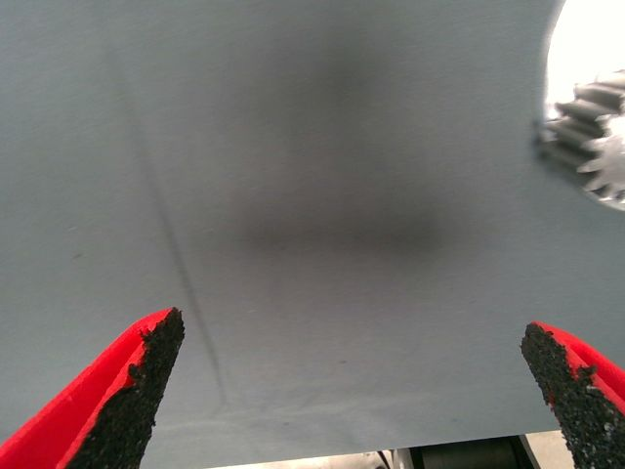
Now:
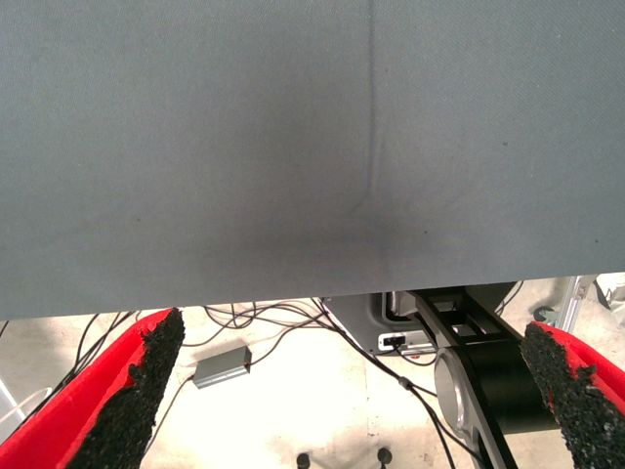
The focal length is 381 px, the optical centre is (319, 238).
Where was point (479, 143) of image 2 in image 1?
[319, 364]
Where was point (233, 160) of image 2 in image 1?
hidden
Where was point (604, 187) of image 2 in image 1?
[452, 384]
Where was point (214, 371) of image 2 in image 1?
hidden
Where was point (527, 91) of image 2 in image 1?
[353, 327]
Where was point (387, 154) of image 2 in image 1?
[234, 377]
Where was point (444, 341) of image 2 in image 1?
hidden
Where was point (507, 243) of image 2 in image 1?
[369, 428]
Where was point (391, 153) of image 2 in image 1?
[237, 376]
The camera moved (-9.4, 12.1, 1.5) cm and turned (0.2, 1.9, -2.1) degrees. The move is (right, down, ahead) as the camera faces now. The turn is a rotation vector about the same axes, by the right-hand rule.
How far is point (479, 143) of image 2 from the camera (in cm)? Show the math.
Same point in image 1: (319, 364)
Lens distortion: small
With the camera's turn undone = (319, 364) rotated by (-0.2, -1.9, 2.1) degrees = (302, 365)
Disparity in y = 365 - 143 = 222 px
Pixels from centre = 365 - 238 = 127 px
Depth = (focal length * move down - pixels from centre * move ahead) / disparity = (381 * 12.1 - 127 * 1.5) / 222 = (4610.1 - 190.5) / 222 = 4419.6 / 222 = 19.9 cm
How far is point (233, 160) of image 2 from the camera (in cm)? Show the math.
Same point in image 1: hidden, so can't triangulate
Depth by eye: about 19.4 cm
